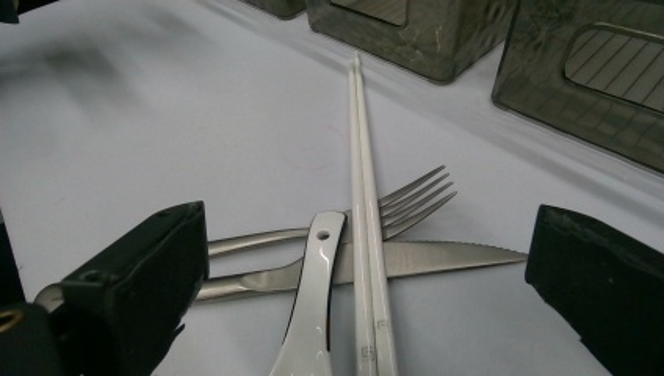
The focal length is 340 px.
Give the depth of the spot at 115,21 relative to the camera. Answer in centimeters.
38.9
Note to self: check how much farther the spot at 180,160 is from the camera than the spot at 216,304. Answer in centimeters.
6.7
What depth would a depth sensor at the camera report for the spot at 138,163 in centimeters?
22.7
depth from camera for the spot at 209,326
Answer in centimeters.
15.1
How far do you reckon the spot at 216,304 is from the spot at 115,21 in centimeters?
39.1
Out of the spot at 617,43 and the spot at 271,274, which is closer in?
spot at 271,274
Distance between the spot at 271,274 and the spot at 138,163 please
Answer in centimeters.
13.3
